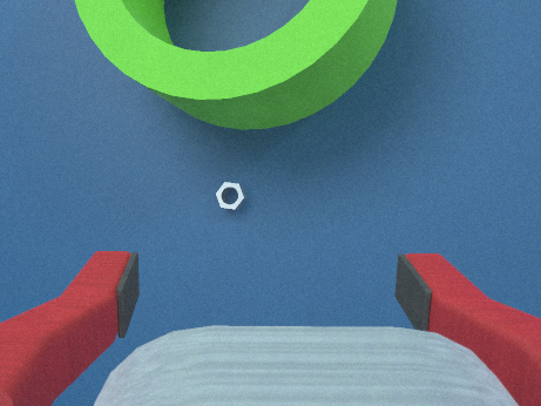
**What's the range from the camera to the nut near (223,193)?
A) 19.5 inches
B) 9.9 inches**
B)

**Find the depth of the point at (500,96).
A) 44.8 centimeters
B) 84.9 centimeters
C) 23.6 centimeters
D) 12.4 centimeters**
C)

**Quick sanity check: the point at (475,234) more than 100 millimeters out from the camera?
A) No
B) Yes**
B)

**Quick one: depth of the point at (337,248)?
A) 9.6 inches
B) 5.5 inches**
A)

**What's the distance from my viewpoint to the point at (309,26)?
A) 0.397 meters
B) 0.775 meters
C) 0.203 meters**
C)

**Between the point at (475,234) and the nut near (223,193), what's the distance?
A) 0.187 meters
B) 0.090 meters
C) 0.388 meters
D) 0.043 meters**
B)

